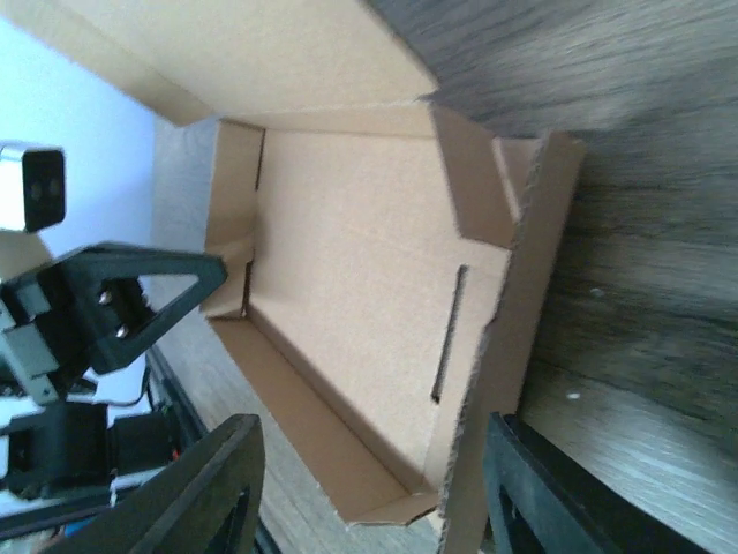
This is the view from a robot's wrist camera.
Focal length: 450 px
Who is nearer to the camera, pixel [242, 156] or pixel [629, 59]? Pixel [629, 59].
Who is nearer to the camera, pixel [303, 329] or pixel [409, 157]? Pixel [409, 157].
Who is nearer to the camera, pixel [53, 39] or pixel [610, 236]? Pixel [610, 236].
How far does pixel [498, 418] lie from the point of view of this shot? Roughly 0.090 meters.
